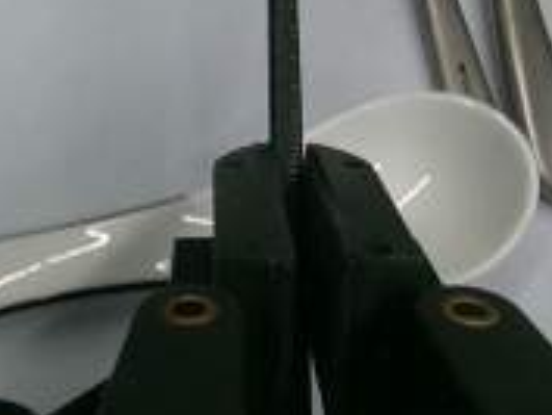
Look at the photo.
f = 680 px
Q: How far into the scene is the point at (x=222, y=285), counting from the camera (cm)? A rough figure will do.
A: around 8 centimetres
Q: How far does the point at (x=428, y=248) lie from the point of view of this shot (cm)? A rough figure will do.
A: around 14 centimetres
Q: which is nearer, the point at (x=63, y=148) or the point at (x=506, y=23)
A: the point at (x=63, y=148)
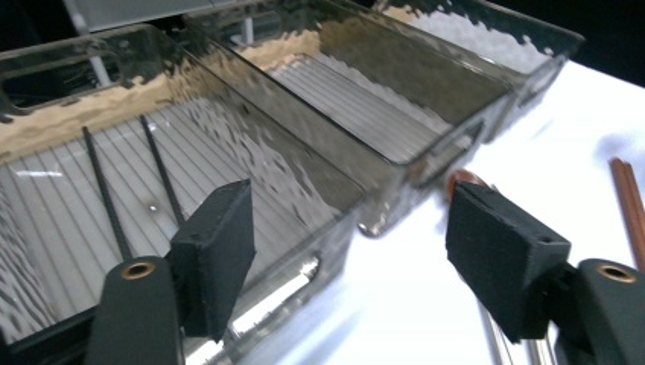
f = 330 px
Q: How far into the scene is the point at (x=142, y=161), counting from the camera (cm)? A rough figure will do.
A: around 27 centimetres
Q: How far does the point at (x=505, y=245) lie from the point of view of this shot (cm)? A rough figure will do.
A: around 7 centimetres
Q: which is nearer, the point at (x=446, y=44) or the point at (x=140, y=280)
A: the point at (x=140, y=280)
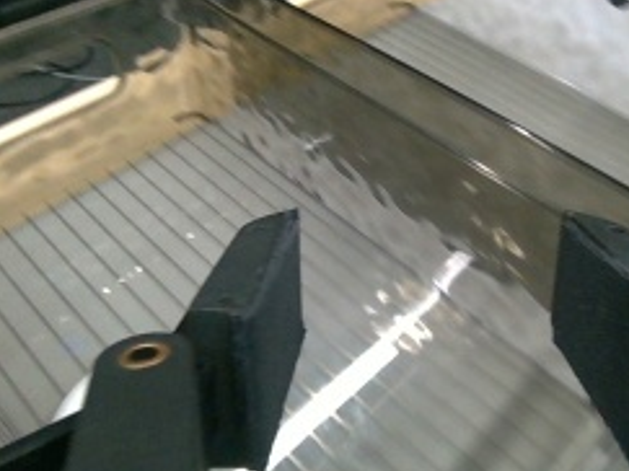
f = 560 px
Q: How far into the scene is the point at (x=14, y=122), counting from the camera (cm)? A rough figure will do.
A: around 25 centimetres
Q: How far does the point at (x=405, y=436) lie from the point of view of this shot (cm)? A rough figure will do.
A: around 20 centimetres
Q: which is nearer, the point at (x=386, y=50) or the point at (x=342, y=386)
A: the point at (x=342, y=386)
